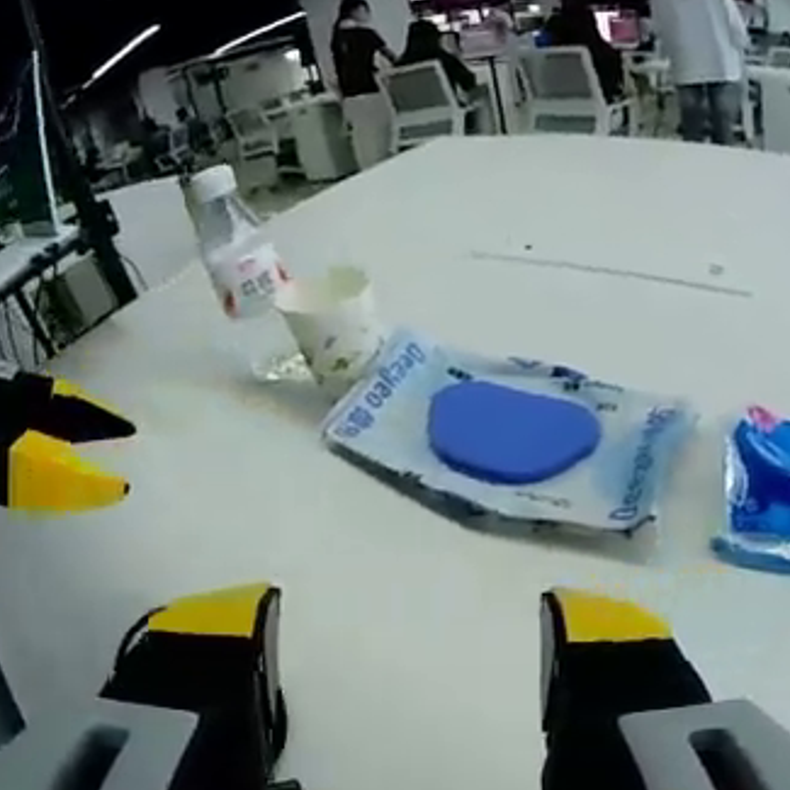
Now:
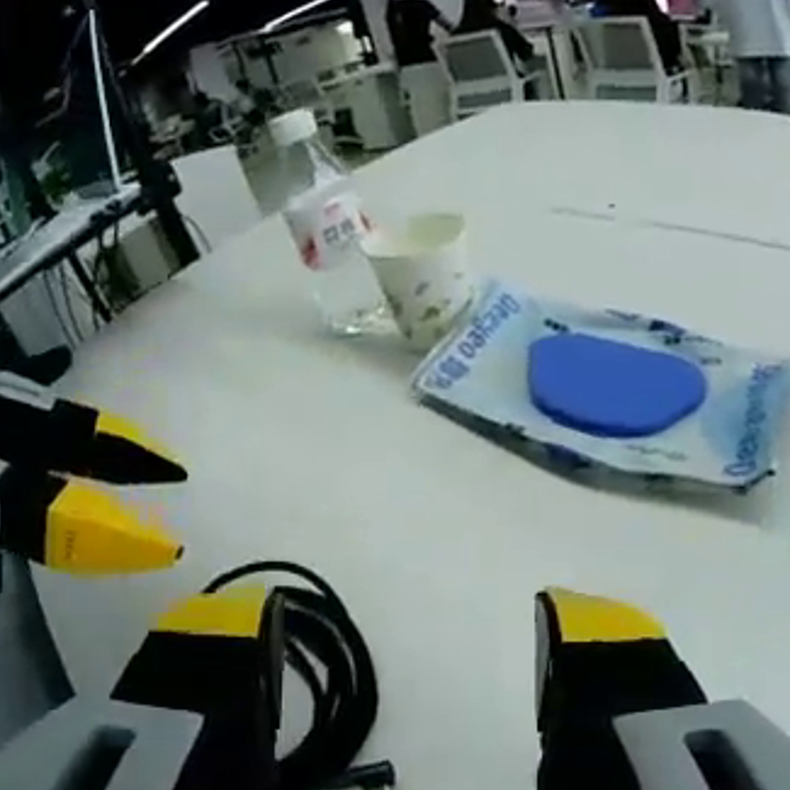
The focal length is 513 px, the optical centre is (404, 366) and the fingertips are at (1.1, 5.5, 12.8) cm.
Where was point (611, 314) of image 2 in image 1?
[513, 362]
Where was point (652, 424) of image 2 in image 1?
[544, 470]
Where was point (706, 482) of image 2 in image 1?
[590, 527]
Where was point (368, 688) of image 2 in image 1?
[281, 715]
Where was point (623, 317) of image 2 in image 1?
[524, 364]
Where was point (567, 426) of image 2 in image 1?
[463, 474]
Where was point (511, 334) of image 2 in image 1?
[416, 383]
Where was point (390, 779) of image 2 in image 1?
out of view
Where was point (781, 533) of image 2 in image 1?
[667, 572]
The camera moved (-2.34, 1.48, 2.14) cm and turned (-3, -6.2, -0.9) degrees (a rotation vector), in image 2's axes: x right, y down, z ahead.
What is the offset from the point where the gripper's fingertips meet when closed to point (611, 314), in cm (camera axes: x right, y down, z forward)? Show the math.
Same point in image 1: (513, 362)
Lens distortion: too large to triangulate
Depth ≈ 32.1 cm
Right of the camera ≈ 13.7 cm
Down from the camera ≈ -3.4 cm
Offset = (right, down, depth) - fingertips = (13.7, -3.4, 32.1) - (1.1, 5.5, 12.8) = (12.6, -8.9, 19.3) cm
Would the fingertips close on that exact spot? no
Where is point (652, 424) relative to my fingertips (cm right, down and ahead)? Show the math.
Same point in image 1: (544, 470)
Lens distortion: too large to triangulate
Depth ≈ 23.9 cm
Right of the camera ≈ 12.6 cm
Down from the camera ≈ 3.0 cm
Offset = (right, down, depth) - fingertips = (12.6, 3.0, 23.9) - (1.1, 5.5, 12.8) = (11.5, -2.5, 11.1) cm
Would the fingertips close on that exact spot? no
